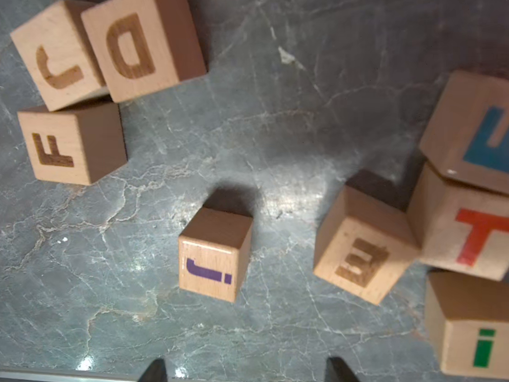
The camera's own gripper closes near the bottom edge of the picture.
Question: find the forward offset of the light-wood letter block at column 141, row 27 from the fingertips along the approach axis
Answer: Roughly 5.7cm.

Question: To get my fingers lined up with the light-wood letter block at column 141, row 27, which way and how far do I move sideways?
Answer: For the light-wood letter block at column 141, row 27: 3.6cm to the left.

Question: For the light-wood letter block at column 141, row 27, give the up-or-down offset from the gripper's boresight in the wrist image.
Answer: Moving 9.2cm up aligns it.

